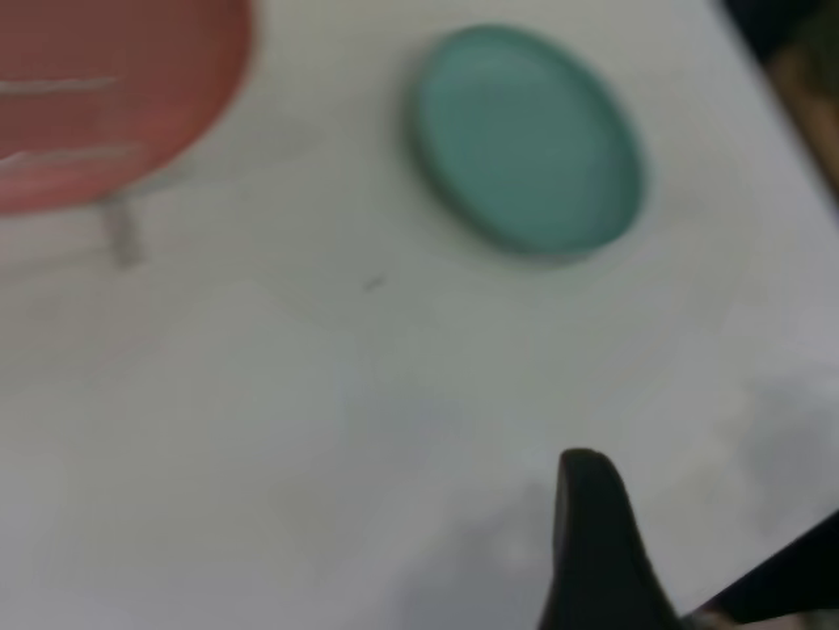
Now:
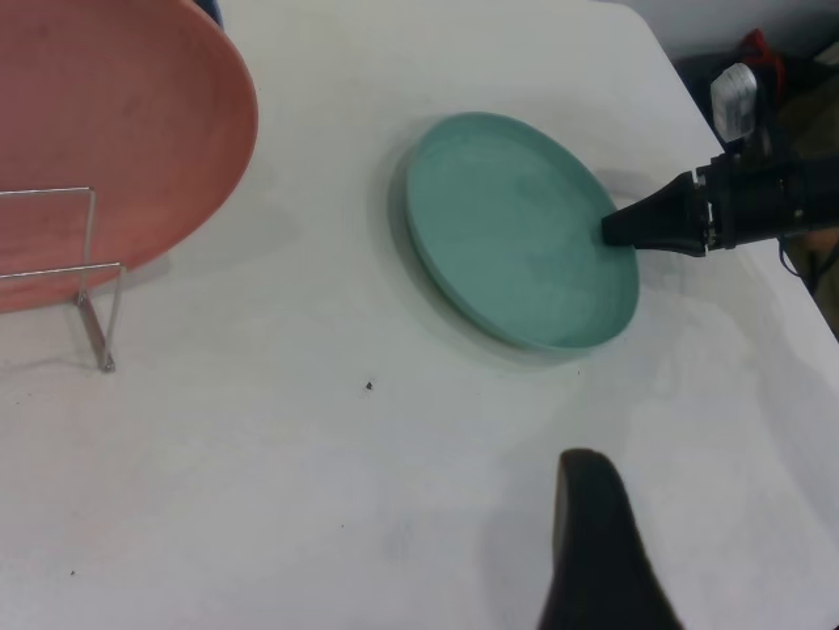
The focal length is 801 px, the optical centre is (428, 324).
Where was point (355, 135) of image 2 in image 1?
[364, 48]
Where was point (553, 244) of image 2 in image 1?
[562, 151]
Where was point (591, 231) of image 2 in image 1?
[602, 138]
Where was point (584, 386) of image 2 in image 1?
[589, 285]
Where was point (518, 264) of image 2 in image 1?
[526, 170]
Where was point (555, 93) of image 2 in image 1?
[568, 4]
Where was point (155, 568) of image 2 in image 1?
[181, 433]
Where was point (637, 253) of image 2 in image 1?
[650, 160]
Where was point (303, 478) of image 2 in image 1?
[315, 361]
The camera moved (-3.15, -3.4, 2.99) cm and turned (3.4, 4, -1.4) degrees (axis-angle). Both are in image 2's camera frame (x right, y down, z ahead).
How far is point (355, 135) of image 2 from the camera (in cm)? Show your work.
In image 1: (364, 48)
Lens distortion: small
Corrected for the turn = (364, 48) rotated by (-3.4, -4, 1.4) degrees = (315, 96)
Parallax in x = 315 − 355 = -40 px
Pixels from centre = 315 − 428 = -113 px
Depth = (focal length × move right − pixels from centre × move ahead) / parallax = (801 × (-3.15) − (-113) × 2.99) / (-40) = (-2523.15 − (-337.87)) / (-40) = -2185.28 / (-40) = 54.6 cm
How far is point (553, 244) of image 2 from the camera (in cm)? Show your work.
In image 1: (562, 151)
Lens distortion: small
Corrected for the turn = (562, 151) rotated by (-3.4, -4, 1.4) degrees = (507, 204)
Parallax in x = 507 − 553 = -46 px
Pixels from centre = 507 − 428 = 79 px
Depth = (focal length × move right − pixels from centre × move ahead) / parallax = (801 × (-3.15) − 79 × 2.99) / (-46) = (-2523.15 − 236.21) / (-46) = -2759.36 / (-46) = 60.0 cm
